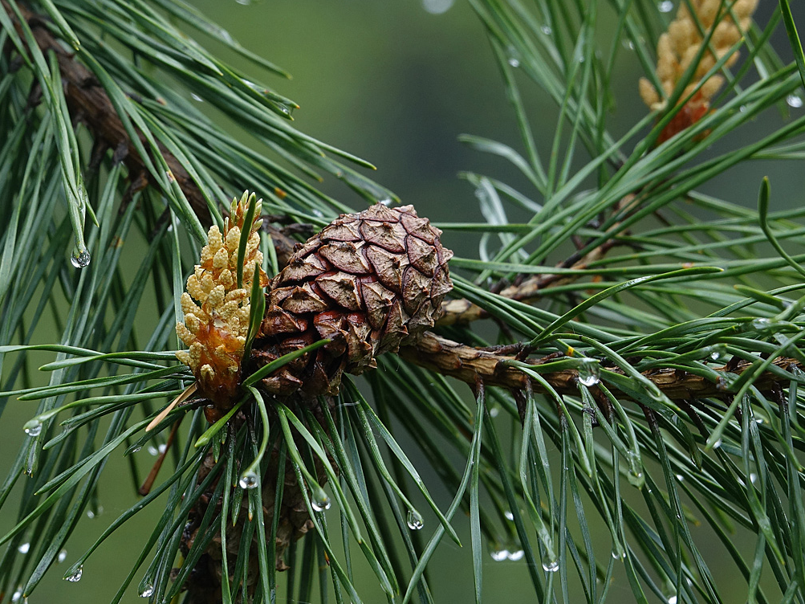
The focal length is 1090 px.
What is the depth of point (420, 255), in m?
0.189
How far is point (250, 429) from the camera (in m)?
0.182
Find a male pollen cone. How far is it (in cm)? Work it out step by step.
Location: (221, 307)
Edge pixels: (208, 414), (245, 193)
Size in pixels = √((245 − 208)² + (414 − 193)²) = 224 px
True size ≈ 3.5 cm
Depth = focal length × true size / size in pixels = 1090 × 3.5 / 224 = 17.0 cm
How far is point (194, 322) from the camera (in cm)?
17.3
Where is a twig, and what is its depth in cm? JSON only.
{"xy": [87, 92], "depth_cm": 22.9}
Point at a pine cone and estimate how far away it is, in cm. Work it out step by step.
Location: (351, 297)
Edge pixels: (263, 381), (433, 226)
Size in pixels = √((433 − 263)² + (381 − 226)²) = 230 px
True size ≈ 3.9 cm
Depth = focal length × true size / size in pixels = 1090 × 3.9 / 230 = 18.5 cm
